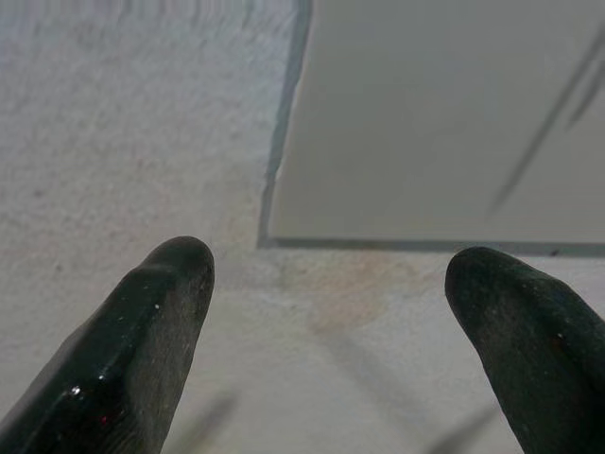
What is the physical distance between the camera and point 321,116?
0.124 meters

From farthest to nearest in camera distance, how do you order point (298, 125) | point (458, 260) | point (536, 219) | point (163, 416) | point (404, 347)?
point (404, 347), point (536, 219), point (298, 125), point (458, 260), point (163, 416)

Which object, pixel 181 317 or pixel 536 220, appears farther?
pixel 536 220

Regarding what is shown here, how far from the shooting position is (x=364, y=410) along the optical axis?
25.3cm

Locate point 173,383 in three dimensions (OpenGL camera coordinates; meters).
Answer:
(-0.027, -0.031, -0.077)

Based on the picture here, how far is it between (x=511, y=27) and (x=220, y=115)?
95mm

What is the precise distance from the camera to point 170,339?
0.239ft

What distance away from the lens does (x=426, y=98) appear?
4.99 inches

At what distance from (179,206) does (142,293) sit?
69 millimetres

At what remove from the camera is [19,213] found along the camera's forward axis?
122mm

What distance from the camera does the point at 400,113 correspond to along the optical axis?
0.421ft

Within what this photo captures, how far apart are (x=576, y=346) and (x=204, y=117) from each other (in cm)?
10.7

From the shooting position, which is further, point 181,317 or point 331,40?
point 331,40

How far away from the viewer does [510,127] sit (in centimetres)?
14.1

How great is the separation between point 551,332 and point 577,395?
10 mm

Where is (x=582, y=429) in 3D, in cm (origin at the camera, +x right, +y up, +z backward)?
(4.3, -3.1, -6.0)

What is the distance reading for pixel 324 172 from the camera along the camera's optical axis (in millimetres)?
136

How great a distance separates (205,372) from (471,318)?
145 millimetres

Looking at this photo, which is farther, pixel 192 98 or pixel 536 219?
pixel 536 219

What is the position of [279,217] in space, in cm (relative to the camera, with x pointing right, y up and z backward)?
(-1.1, 0.5, -14.5)

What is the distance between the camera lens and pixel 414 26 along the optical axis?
4.40 inches

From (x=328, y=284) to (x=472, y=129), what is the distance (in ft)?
0.286

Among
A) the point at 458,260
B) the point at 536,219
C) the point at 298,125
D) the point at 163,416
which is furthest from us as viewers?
the point at 536,219
